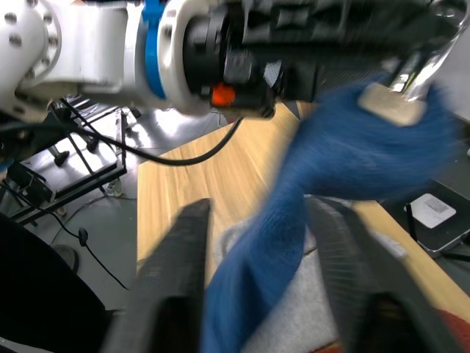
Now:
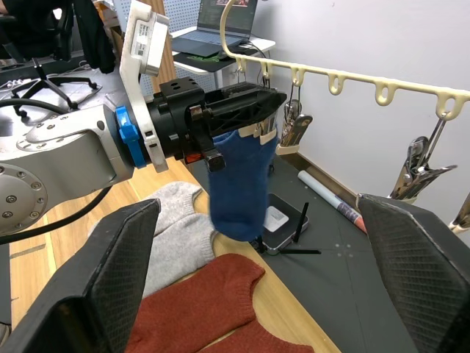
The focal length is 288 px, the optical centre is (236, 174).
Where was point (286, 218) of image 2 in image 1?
[452, 211]
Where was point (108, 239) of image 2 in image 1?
on the gripper
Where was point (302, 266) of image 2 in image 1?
out of view
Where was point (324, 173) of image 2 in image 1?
out of view
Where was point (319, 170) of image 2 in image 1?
out of view
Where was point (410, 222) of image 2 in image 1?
on the gripper
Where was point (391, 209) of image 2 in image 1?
on the gripper
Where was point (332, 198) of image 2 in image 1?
out of view
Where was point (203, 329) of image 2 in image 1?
out of view
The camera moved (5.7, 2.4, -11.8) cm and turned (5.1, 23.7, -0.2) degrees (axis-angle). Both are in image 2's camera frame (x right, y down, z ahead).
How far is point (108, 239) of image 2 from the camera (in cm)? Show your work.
In image 1: it moves with the camera, so can't triangulate
Estimated depth ≈ 7.1 cm
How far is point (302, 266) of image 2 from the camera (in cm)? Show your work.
In image 1: out of view, so can't triangulate
Estimated depth ≈ 105.2 cm
